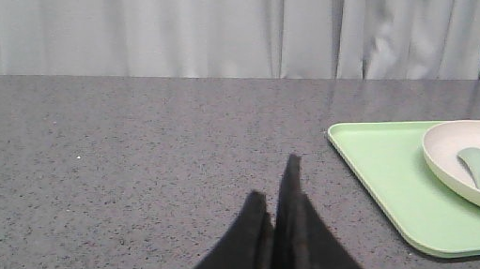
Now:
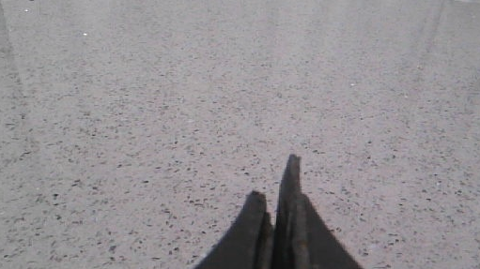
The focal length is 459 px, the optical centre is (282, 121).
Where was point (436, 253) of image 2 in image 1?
out of view
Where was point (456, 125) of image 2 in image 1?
hidden
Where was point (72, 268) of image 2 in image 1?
out of view
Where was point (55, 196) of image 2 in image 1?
out of view
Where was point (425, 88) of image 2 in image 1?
hidden
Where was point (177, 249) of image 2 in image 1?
out of view
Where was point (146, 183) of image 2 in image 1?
out of view
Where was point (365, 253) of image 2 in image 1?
out of view
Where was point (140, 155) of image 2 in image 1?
out of view
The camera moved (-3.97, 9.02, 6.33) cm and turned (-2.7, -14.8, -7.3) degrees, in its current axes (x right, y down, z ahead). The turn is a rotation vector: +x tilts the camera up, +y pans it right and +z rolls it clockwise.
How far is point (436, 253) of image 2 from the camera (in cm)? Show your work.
Match in image 1: out of view, so can't triangulate
Estimated depth ≈ 21.6 cm
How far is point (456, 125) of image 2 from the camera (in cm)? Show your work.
Match in image 1: hidden, so can't triangulate
Estimated depth ≈ 33.6 cm
